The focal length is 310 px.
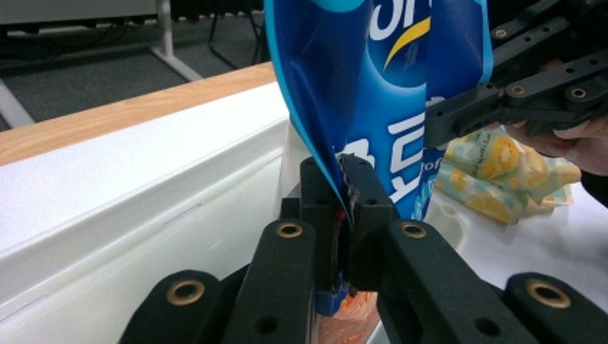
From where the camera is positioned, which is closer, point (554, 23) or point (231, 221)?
point (554, 23)

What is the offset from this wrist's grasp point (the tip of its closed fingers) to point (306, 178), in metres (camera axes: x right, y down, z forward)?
(-0.009, -0.006, -0.016)

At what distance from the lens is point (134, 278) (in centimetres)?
21.1

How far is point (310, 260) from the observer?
6.4cm

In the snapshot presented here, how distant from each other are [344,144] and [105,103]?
5.121ft

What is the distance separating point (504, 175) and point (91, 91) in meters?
1.633

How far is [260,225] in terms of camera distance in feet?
0.879

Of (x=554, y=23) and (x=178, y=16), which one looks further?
(x=178, y=16)

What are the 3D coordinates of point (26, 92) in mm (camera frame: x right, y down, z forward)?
(-1168, -337, 1299)

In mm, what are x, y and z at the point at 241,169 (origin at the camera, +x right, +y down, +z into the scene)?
(-61, -3, 303)

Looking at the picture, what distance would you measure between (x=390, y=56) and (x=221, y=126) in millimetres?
281

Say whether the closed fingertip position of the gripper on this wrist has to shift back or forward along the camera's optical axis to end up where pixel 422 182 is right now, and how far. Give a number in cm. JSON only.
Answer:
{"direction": "forward", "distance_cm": 4.2}

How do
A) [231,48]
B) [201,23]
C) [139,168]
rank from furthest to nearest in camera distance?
1. [201,23]
2. [231,48]
3. [139,168]

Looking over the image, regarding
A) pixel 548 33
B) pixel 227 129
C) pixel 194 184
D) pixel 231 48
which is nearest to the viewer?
pixel 548 33

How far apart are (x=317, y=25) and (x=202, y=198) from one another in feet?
0.738

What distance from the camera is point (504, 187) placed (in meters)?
0.346

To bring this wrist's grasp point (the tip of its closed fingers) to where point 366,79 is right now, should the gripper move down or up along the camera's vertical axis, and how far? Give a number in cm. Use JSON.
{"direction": "up", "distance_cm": 3.7}

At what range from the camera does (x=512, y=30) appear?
0.526 ft

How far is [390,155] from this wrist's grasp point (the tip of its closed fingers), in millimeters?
34

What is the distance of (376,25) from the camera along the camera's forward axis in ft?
0.305

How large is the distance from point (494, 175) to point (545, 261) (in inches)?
3.93

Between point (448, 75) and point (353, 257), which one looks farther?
point (448, 75)

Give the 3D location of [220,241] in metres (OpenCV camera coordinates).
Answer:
(-0.067, 0.055, 0.248)

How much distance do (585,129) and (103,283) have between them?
299 mm

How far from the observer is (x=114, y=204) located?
21.0cm

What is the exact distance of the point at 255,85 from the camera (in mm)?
494

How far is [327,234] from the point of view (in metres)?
0.083
